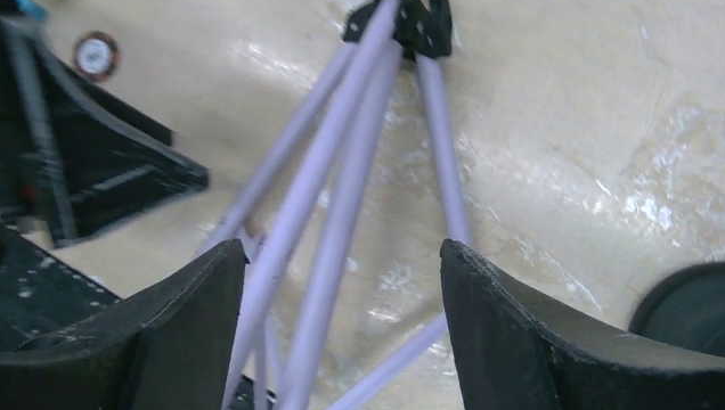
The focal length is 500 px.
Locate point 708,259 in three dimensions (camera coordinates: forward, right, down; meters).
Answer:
(0.301, 0.206, 0.032)

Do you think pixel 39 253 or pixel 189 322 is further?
pixel 39 253

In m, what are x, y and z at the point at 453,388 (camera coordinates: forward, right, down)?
(0.328, 0.059, 0.120)

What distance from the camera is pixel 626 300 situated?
1.014 feet

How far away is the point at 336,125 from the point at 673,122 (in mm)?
217

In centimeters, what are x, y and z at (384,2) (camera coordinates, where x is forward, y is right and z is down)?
(26.6, 1.2, -11.0)

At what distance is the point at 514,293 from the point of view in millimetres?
102

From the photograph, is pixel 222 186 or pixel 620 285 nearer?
pixel 620 285

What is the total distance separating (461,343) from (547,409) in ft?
0.161

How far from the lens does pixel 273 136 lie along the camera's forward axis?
0.349 metres

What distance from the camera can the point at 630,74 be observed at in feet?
1.011

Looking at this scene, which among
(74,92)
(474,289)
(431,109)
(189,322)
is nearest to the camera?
(189,322)

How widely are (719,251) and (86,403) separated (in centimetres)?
34.4

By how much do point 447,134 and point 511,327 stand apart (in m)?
0.226

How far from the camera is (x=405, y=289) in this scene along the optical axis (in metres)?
0.333

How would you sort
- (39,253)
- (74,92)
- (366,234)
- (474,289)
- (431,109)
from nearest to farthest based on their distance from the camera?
(474,289), (74,92), (431,109), (366,234), (39,253)

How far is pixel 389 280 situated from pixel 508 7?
0.196m

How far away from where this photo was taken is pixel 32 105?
191 mm

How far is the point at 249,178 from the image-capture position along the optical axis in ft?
1.154

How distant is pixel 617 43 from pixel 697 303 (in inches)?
6.35

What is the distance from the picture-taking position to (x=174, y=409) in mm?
87

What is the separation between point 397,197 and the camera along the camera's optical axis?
13.14 inches

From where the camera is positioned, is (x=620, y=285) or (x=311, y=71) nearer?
(x=620, y=285)
